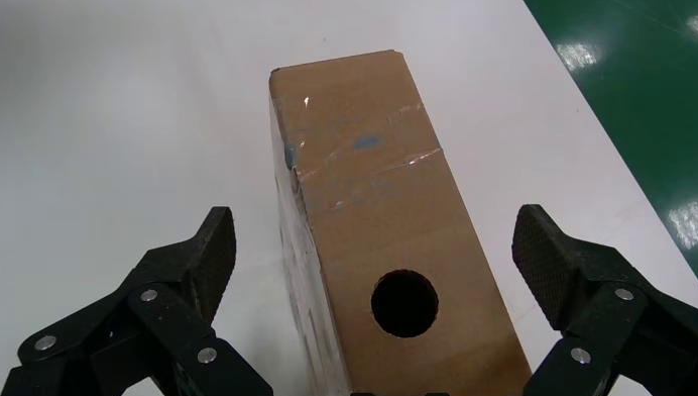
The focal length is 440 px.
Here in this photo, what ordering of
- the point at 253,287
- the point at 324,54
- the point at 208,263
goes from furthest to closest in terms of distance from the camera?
1. the point at 324,54
2. the point at 253,287
3. the point at 208,263

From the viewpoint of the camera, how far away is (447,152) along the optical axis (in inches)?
16.14

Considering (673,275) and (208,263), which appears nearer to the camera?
(208,263)

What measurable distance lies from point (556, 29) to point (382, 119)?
45.3cm

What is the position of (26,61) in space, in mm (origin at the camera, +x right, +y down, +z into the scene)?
(-314, -133, 424)

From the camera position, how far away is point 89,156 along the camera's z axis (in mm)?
391

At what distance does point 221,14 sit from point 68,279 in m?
0.292

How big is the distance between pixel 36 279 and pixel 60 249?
0.092 ft

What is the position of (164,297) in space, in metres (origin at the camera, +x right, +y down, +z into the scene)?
(-0.041, 0.022, 0.099)

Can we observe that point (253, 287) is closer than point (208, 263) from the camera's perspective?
No

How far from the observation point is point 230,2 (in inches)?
18.22

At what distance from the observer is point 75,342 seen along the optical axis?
0.285 ft

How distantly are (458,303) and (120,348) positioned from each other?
87 mm

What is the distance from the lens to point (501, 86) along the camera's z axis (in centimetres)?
43.9

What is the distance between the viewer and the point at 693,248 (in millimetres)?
413

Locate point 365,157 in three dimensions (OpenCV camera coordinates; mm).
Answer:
(5, -13, 139)

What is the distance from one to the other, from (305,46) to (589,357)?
0.418 metres

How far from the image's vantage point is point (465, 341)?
0.123 m

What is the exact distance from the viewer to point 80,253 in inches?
14.17

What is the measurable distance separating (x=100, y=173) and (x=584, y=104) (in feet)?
1.517

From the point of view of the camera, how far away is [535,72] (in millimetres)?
448

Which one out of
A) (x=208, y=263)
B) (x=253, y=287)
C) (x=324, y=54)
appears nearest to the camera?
(x=208, y=263)

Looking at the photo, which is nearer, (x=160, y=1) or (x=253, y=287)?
(x=253, y=287)
